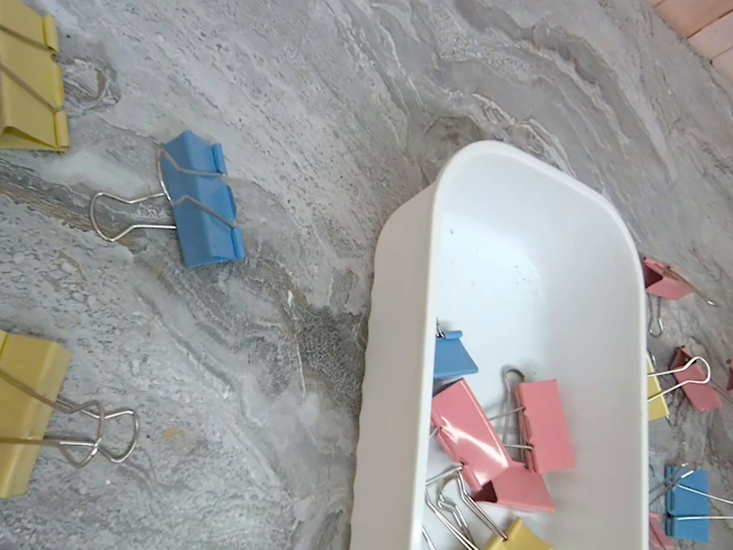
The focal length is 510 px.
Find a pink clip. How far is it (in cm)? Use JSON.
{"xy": [468, 436], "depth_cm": 26.8}
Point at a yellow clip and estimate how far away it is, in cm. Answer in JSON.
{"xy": [26, 115], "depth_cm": 18.4}
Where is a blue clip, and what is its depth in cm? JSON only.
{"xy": [689, 505], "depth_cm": 39.0}
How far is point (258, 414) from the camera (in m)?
0.233
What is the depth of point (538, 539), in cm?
29.3
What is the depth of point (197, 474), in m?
0.216
